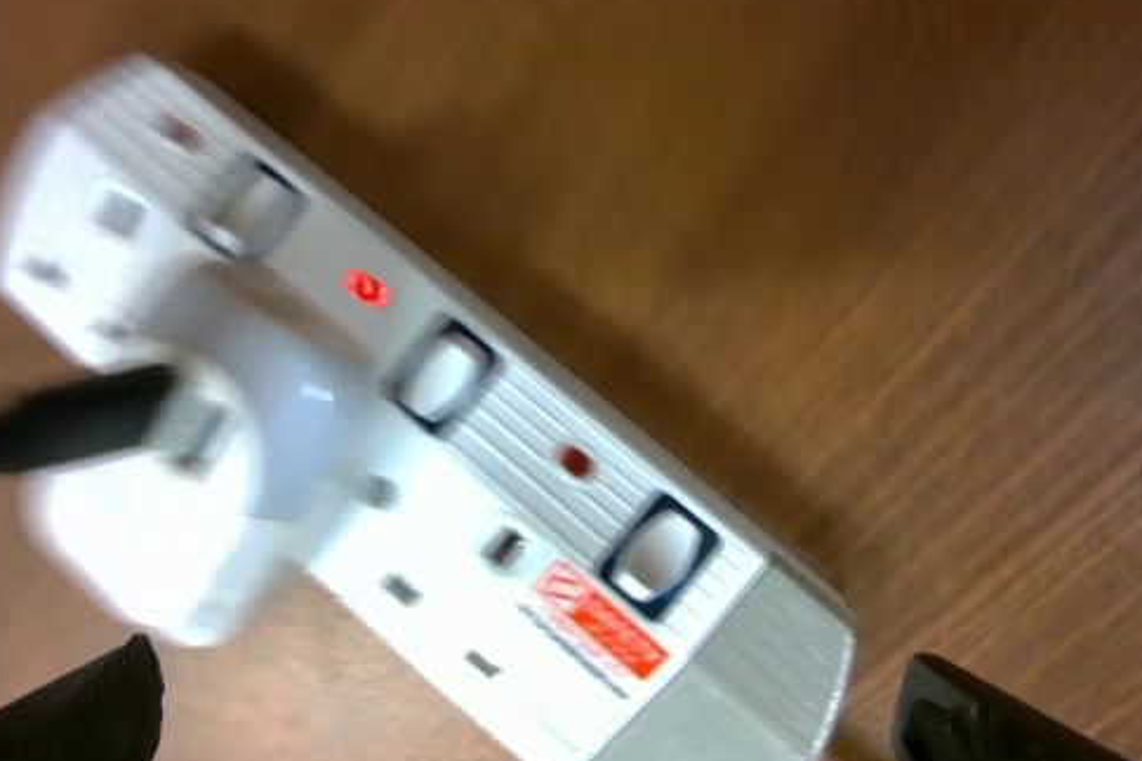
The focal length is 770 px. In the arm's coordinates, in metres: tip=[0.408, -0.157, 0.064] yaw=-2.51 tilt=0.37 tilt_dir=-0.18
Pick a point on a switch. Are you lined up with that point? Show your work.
Switch: pixel (257, 206)
Where the gripper would land: (602, 549)
Gap right in the image ~ -0.074 m
Gap up in the image ~ 0.065 m
Image right, in the arm's axes = (cos(yaw), sin(yaw)) = (cos(-2.51), sin(-2.51)) = (-0.807, -0.590)
Image up, in the arm's axes = (-sin(yaw), cos(yaw)) = (0.590, -0.807)
Move = gap right * image right + gap up * image up = -0.074 * (-0.807, -0.590) + 0.065 * (0.590, -0.807) = (0.098, -0.009) m
Goal = tip + move = (0.408, -0.157) + (0.098, -0.009) = (0.506, -0.166) m
Length of the move = sqrt(0.098**2 + (-0.009)**2) = 0.098 m
Lined up (within 0.02 m)? 0.098 >= 0.02, so no
